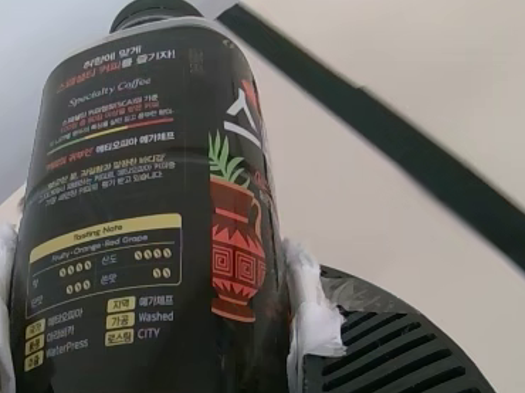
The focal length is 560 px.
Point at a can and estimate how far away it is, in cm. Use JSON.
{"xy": [151, 310], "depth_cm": 9.1}
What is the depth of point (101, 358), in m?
0.089
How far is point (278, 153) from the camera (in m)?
0.275
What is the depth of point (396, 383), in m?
0.082
